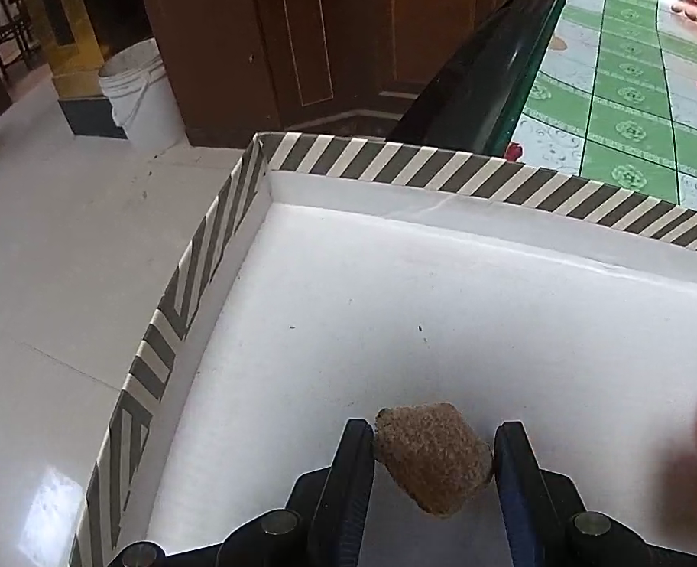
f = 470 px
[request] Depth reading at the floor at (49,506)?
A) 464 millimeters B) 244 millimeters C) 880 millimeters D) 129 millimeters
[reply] C
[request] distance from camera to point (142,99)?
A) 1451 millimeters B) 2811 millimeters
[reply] A
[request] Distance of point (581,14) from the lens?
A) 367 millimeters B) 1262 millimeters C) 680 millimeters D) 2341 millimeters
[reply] A
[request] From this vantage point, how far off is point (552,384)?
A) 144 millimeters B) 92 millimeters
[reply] A
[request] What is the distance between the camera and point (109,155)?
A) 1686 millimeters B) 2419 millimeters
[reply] A
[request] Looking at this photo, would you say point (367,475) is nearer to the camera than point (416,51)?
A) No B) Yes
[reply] B
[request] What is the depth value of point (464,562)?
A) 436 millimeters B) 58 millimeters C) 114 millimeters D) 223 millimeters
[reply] C
